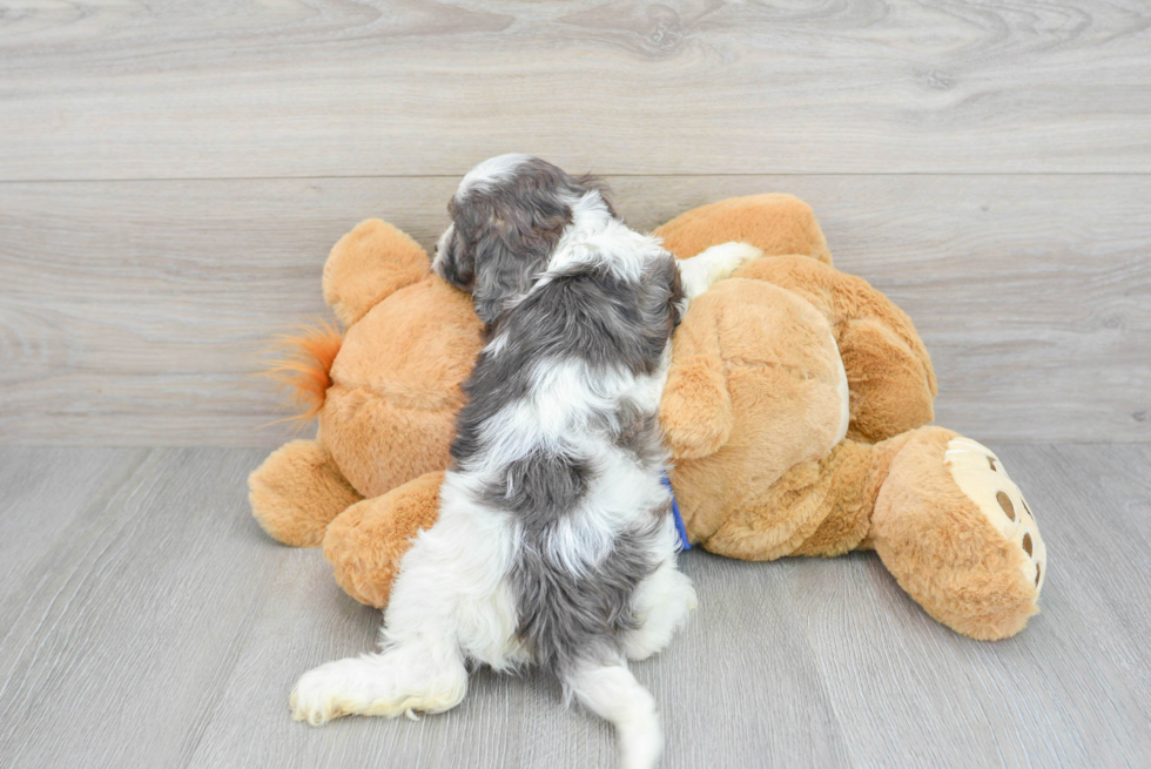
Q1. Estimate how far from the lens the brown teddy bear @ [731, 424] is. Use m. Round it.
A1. 0.66

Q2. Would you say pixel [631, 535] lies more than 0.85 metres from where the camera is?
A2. No

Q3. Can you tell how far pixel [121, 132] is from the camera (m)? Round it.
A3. 0.79

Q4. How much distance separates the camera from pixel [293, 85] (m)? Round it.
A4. 0.77

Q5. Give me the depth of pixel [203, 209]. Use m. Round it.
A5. 0.81

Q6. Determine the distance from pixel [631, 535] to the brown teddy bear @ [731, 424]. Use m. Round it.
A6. 0.09

